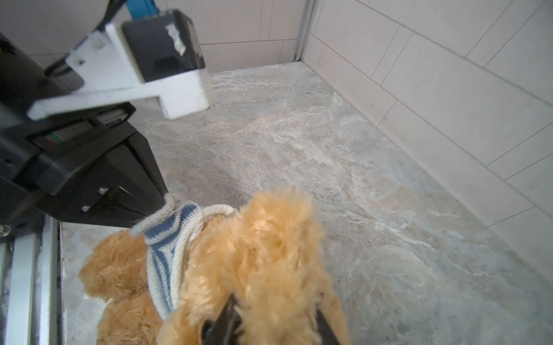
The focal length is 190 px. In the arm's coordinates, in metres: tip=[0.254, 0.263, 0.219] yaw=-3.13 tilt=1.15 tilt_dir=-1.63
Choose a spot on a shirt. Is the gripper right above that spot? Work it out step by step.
Shirt: pixel (167, 256)
Spot straight below the gripper: (239, 331)
Gap right in the picture: about -0.071 m
Gap up in the picture: about 0.039 m
Picture right, in the arm's axes = (cos(yaw), sin(yaw)) = (cos(-3.13), sin(-3.13)) = (-1.000, -0.012)
Picture up, in the arm's axes = (-sin(yaw), cos(yaw)) = (0.012, -1.000)
Move = gap right * picture right + gap up * picture up = -0.071 * (-1.000, -0.012) + 0.039 * (0.012, -1.000) = (0.071, -0.038) m
Goal = tip + move = (0.254, 0.263) + (0.071, -0.038) = (0.325, 0.225) m
Length of the move = sqrt(0.071^2 + (-0.038)^2) = 0.081 m
Lined up (within 0.02 m)? 0.081 >= 0.02, so no
